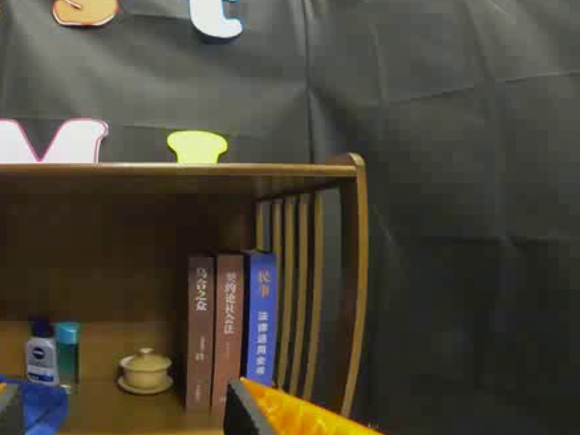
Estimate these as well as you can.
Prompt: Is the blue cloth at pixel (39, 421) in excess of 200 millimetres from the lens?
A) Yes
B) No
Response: A

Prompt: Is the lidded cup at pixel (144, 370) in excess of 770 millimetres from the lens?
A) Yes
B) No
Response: B

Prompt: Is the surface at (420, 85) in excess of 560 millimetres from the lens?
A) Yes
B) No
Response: A

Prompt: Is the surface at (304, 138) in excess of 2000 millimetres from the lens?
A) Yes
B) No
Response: B

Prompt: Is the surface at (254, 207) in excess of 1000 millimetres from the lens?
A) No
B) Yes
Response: A

